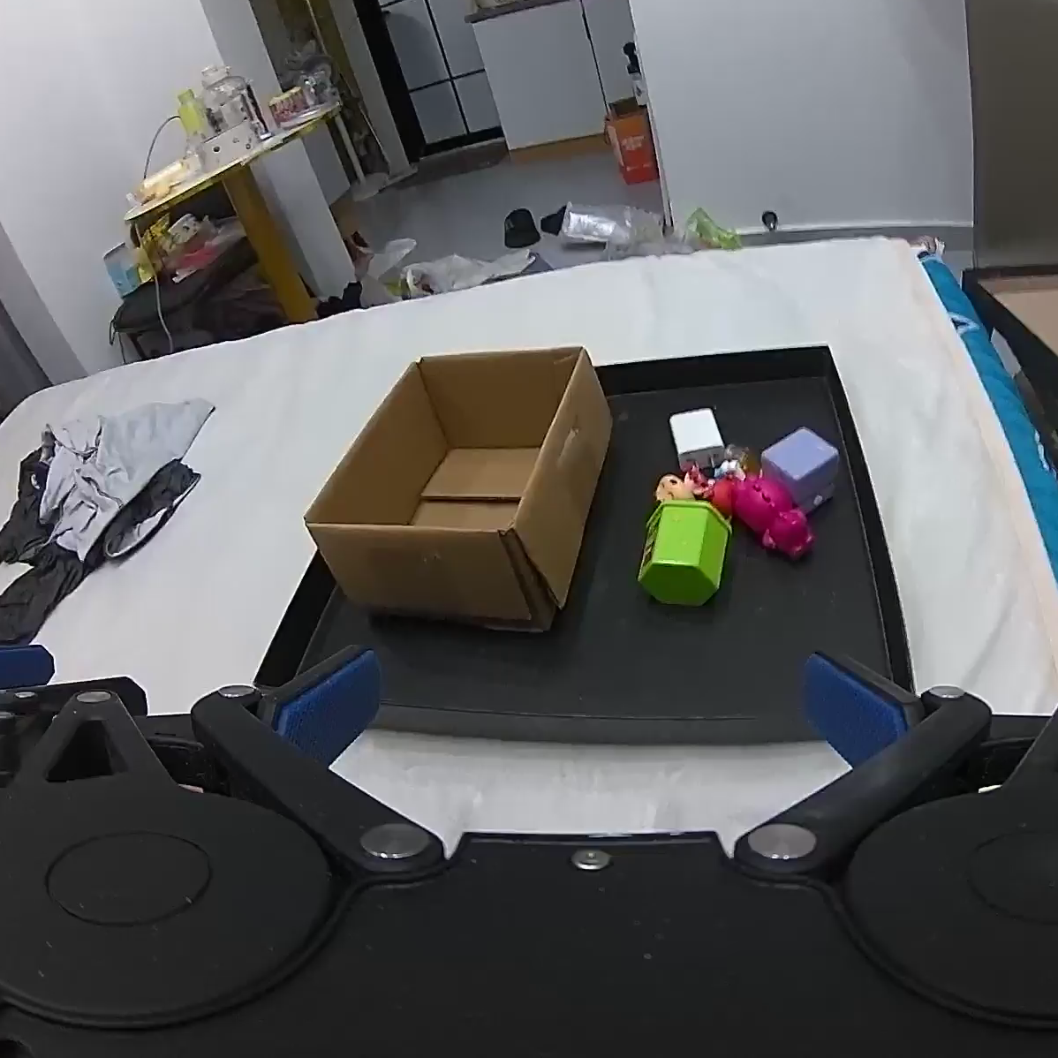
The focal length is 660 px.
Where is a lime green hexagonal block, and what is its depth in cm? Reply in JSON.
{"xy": [686, 533], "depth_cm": 40.2}
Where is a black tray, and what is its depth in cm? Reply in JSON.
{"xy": [623, 668], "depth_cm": 39.8}
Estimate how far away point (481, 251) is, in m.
2.051
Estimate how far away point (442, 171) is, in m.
2.909
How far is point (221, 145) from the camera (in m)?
1.024
